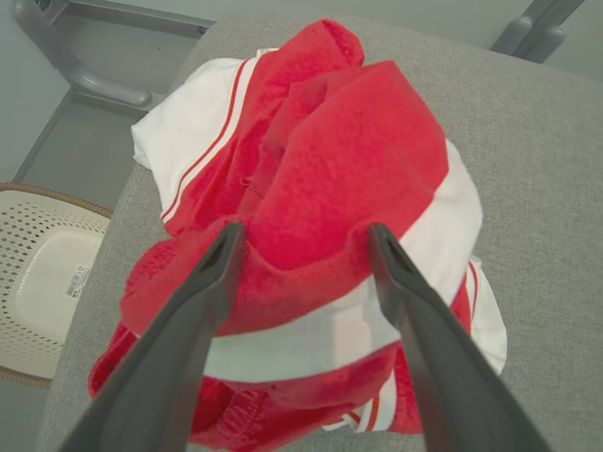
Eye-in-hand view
> What distance separates the surface at <295, 332> from the camera?
10.3cm
> Who is nearer to the camera, the surface at <585, 137> or the surface at <58, 280>?
the surface at <585, 137>
> For this image, determine the depth of the surface at <516, 329>.
21.7cm
> Which is farther out, the surface at <598, 62> or the surface at <321, 221>?
the surface at <598, 62>
> how far the surface at <598, 62> from the surface at <516, 329>
65.3cm
> i need the depth for the surface at <162, 137>
24.1cm
